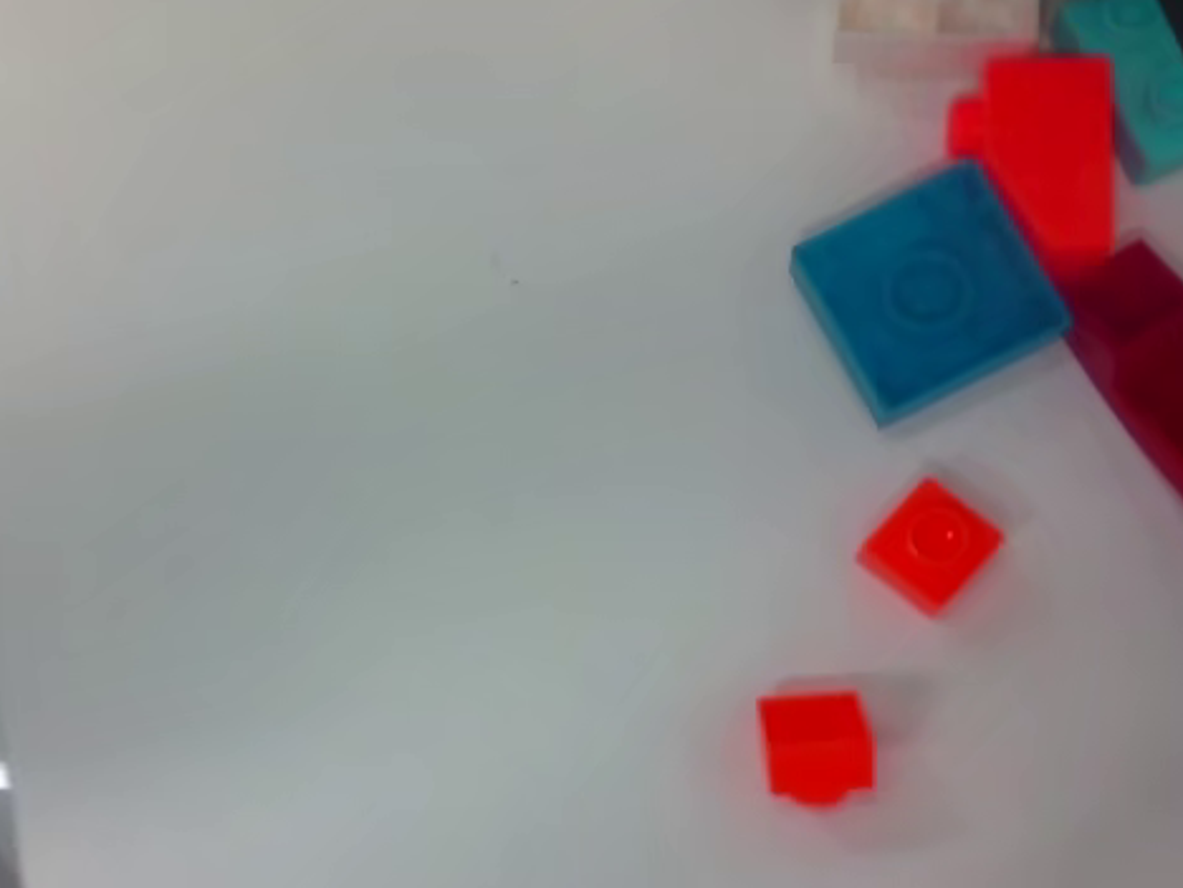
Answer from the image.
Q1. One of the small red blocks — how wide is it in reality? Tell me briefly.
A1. It measures about 0.016 metres.

